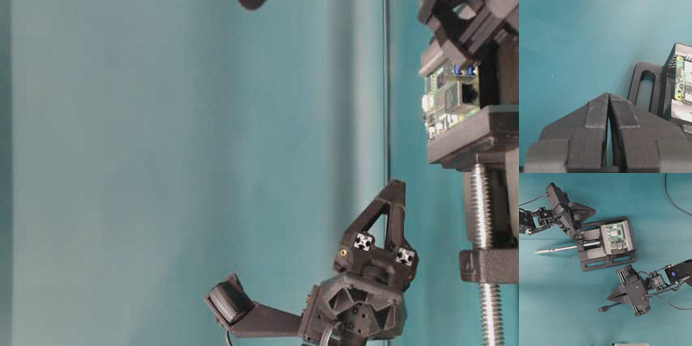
How far away from the viewer does the black vise at pixel x=647, y=88 sit? No need to be exact. Spell it out.
=> Twenty-eight centimetres.
How far away from the viewer does the spot at x=670, y=25 sit? No need to be exact. Spell it out.
=> Thirty-six centimetres.
How far away from the viewer does the spot at x=534, y=113 sit? No need to be exact. Spell it out.
=> Twenty-four centimetres.
How far away from the viewer does the spot at x=658, y=21 sit? No need to be exact. Spell it out.
=> Thirty-six centimetres.
How far away from the viewer does the spot at x=680, y=32 sit? No need to be exact. Spell it out.
=> Thirty-five centimetres.
How far away from the viewer does the spot at x=585, y=24 sit? No need to be exact. Spell it out.
=> Thirty-three centimetres.
